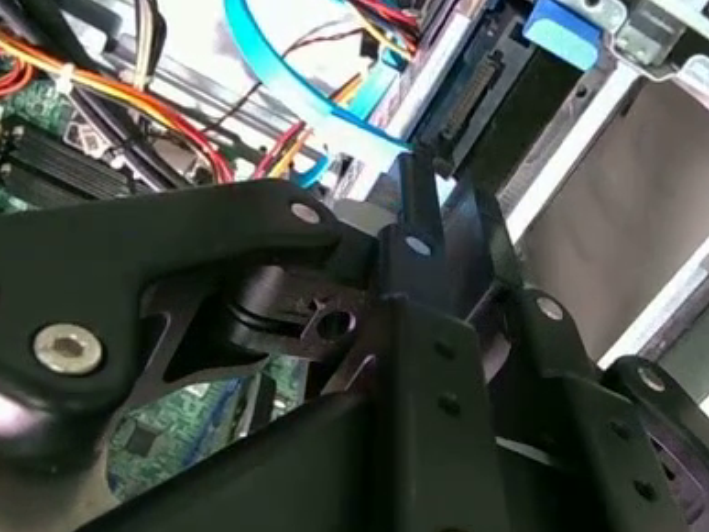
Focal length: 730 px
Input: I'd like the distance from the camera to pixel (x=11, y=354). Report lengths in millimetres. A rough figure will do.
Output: 68
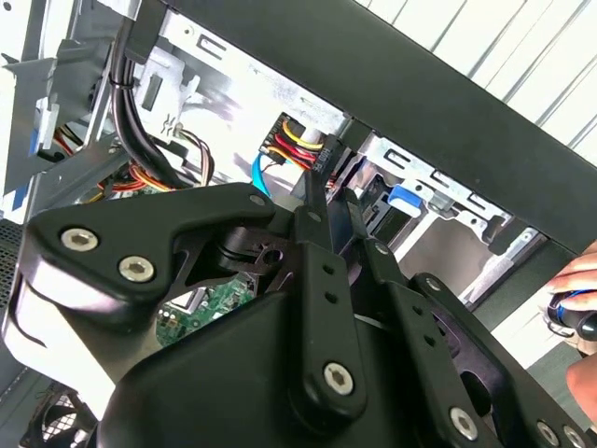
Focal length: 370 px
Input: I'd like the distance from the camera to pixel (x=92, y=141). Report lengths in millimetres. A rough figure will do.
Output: 228
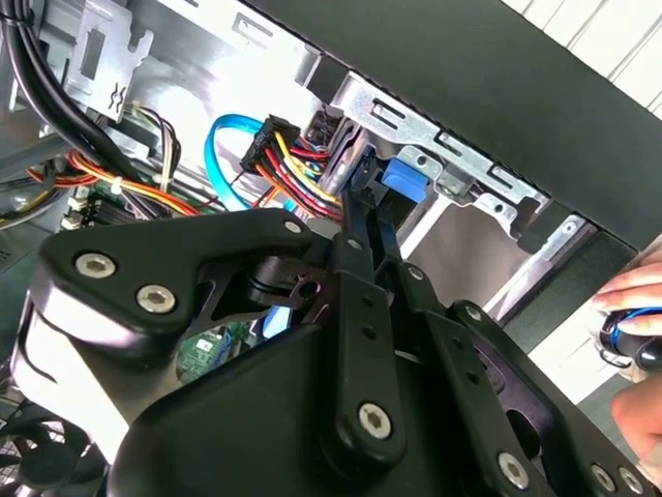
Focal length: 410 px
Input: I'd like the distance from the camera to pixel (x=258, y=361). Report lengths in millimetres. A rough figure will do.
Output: 73
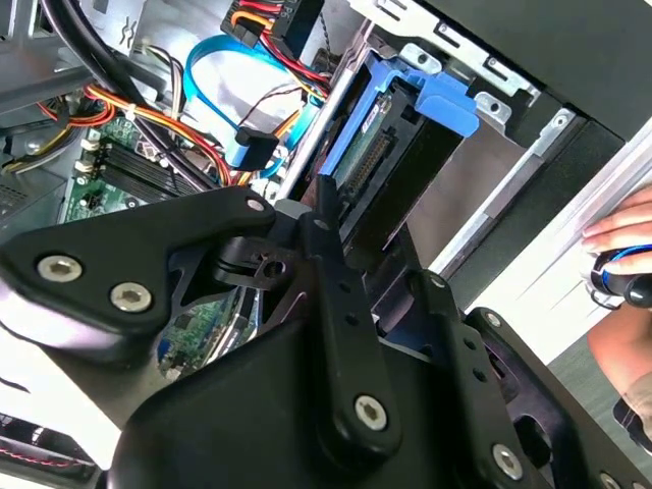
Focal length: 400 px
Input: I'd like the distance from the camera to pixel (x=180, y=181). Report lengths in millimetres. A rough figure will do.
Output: 326
